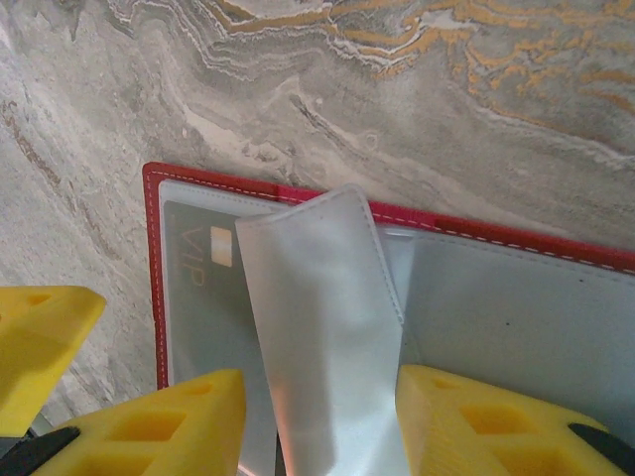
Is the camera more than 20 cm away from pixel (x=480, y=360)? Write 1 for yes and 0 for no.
0
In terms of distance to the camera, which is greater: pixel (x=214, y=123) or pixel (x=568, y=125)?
Pixel (x=214, y=123)
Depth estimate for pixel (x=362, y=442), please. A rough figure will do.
10 cm
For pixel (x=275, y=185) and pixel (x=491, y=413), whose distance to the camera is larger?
Pixel (x=275, y=185)
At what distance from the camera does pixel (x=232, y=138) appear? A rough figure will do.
11 cm
